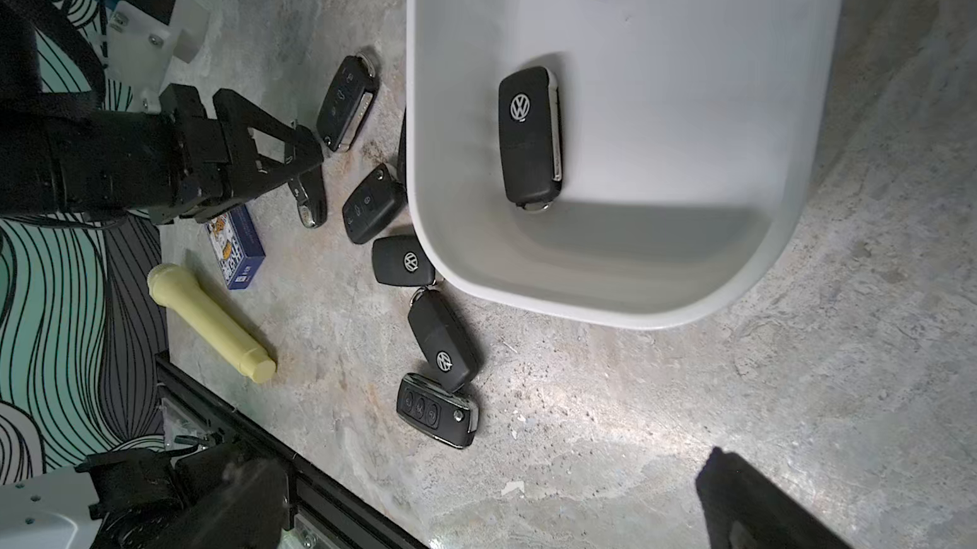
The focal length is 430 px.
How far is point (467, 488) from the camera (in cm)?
29.2
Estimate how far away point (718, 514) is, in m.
0.093
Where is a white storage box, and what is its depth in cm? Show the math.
Pixel: (688, 65)
Edge pixels: (408, 123), (819, 123)
Span in the image = 819 - 408 = 411 px
Physical span: about 16.9 cm
Distance from the camera = focal length * physical span / span in the image = 430 * 16.9 / 411 = 17.7 cm
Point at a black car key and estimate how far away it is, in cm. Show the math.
Pixel: (444, 343)
Edge pixels: (421, 289), (463, 384)
Span in the image = sqrt((463 - 421)^2 + (384 - 289)^2) = 104 px
Physical span: about 6.7 cm
Distance from the camera = focal length * physical span / span in the image = 430 * 6.7 / 104 = 27.7 cm
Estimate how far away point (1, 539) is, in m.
0.312
